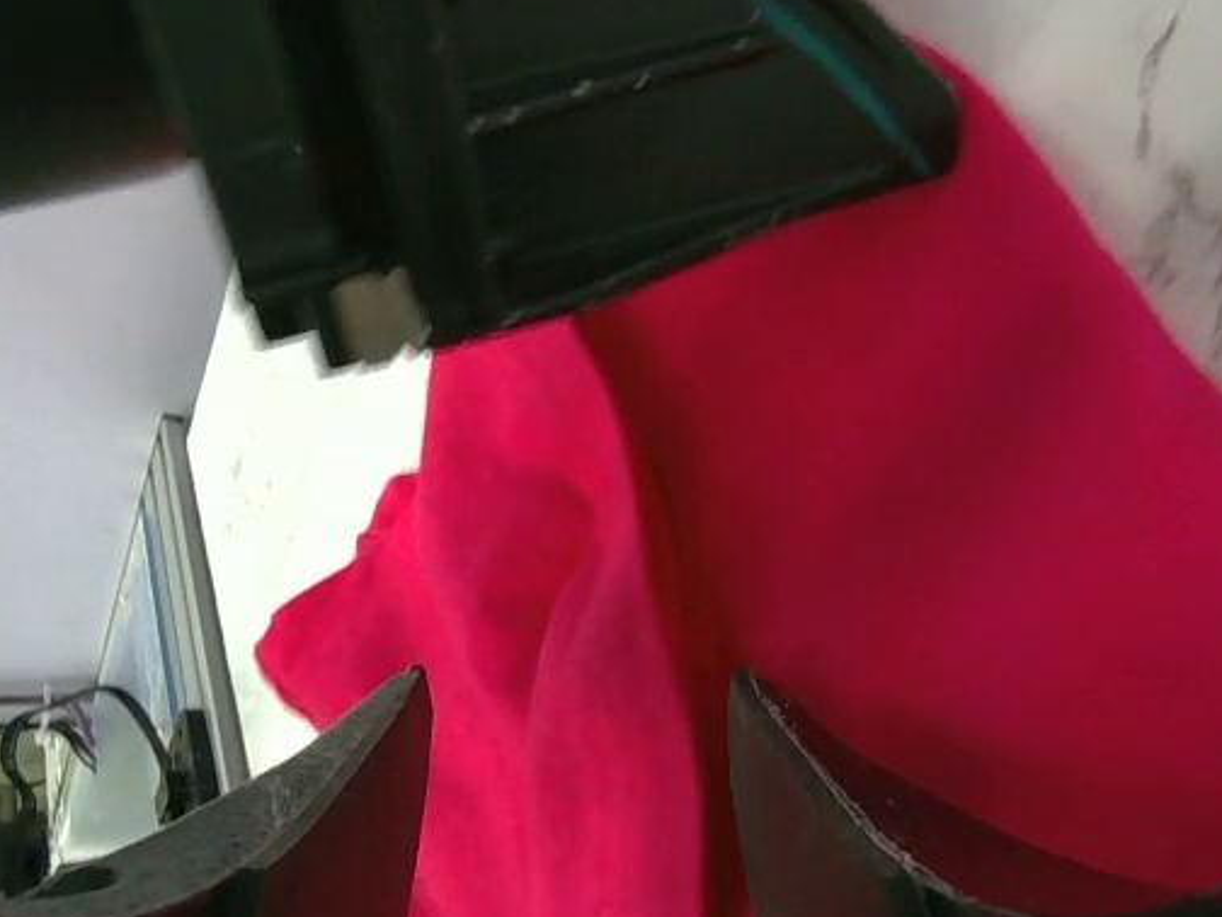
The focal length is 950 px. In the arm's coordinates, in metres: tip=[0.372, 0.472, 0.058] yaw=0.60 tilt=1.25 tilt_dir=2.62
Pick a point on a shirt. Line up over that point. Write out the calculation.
Shirt: pixel (983, 515)
Spot straight below the gripper: (668, 698)
Gap right in the picture ≈ 0.052 m
Gap up in the picture ≈ 0.024 m
Picture right, in the arm's axes = (cos(yaw), sin(yaw)) = (cos(0.60), sin(0.60)) = (0.825, 0.565)
Picture up, in the arm's axes = (-sin(yaw), cos(yaw)) = (-0.565, 0.825)
Move = gap right × picture right + gap up × picture up = 0.052 × (0.825, 0.565) + 0.024 × (-0.565, 0.825) = (0.029, 0.049) m
Goal = tip + move = (0.372, 0.472) + (0.029, 0.049) = (0.401, 0.521) m
Distance to move = √(0.029² + 0.049²) = 0.057 m
Already lined up (within 0.02 m)? 0.057 ≥ 0.02, so no
